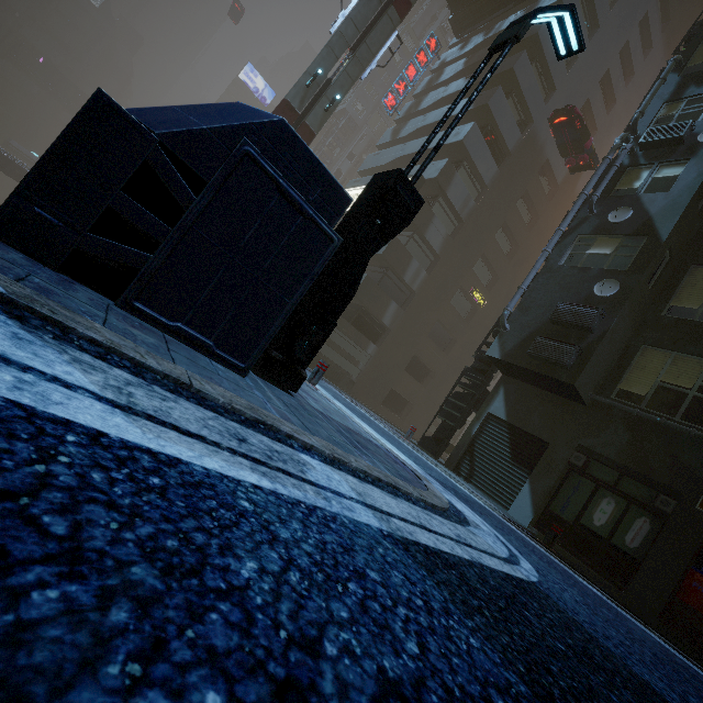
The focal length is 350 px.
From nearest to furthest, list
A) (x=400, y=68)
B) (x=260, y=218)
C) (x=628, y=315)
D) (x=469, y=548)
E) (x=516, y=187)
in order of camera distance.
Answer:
(x=469, y=548) → (x=260, y=218) → (x=628, y=315) → (x=516, y=187) → (x=400, y=68)

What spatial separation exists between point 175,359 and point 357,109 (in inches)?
2187

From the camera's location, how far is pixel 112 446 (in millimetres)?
983

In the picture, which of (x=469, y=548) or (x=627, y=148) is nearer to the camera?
(x=469, y=548)

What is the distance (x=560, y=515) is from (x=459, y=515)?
784 centimetres

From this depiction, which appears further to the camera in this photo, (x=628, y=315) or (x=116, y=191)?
(x=628, y=315)

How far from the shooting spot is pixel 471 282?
2611cm

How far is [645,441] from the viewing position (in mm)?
9336

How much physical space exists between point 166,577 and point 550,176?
34708mm

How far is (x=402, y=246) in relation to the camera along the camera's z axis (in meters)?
22.0

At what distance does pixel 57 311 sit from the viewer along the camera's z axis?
1.64 meters

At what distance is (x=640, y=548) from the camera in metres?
8.62

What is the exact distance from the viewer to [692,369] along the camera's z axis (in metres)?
9.52

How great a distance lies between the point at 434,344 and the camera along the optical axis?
84.9ft

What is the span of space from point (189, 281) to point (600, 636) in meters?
4.40

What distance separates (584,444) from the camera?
10.2m

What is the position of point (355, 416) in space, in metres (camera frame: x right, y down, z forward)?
(0.09, 1.45, 7.79)

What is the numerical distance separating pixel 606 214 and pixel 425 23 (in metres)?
59.2

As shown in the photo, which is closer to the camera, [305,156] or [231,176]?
[231,176]

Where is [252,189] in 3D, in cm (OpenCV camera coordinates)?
(-82, -134, 290)

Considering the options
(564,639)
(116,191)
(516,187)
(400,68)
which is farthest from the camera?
(400,68)

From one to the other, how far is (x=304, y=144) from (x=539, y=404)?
37.4ft

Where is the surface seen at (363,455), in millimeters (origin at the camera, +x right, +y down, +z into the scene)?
(119, 1067, 3613)
